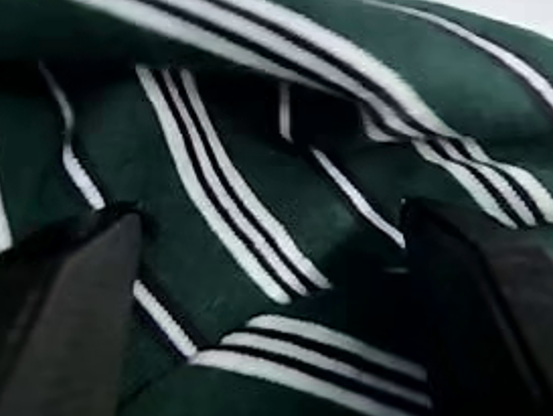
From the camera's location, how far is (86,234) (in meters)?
0.084

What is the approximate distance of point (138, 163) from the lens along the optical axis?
10.5 cm

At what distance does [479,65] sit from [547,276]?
4.8cm

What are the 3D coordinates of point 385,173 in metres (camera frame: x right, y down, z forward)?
(0.019, -0.006, 0.107)

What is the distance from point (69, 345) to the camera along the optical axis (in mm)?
75

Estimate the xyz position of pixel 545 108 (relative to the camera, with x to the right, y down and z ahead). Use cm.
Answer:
(4.8, -1.8, 10.8)

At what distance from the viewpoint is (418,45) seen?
10.2 cm

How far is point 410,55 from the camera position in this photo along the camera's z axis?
102 mm

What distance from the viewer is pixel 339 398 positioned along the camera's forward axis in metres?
0.094

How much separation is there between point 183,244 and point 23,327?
1.51 inches

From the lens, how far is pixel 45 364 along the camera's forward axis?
0.068 metres

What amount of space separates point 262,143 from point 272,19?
2.2 centimetres

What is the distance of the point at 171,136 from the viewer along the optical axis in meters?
0.105

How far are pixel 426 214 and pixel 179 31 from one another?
4.8 centimetres

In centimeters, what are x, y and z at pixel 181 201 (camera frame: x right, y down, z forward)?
(-1.6, -0.1, 10.4)

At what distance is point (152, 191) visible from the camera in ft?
0.343

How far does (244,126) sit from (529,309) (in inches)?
2.27
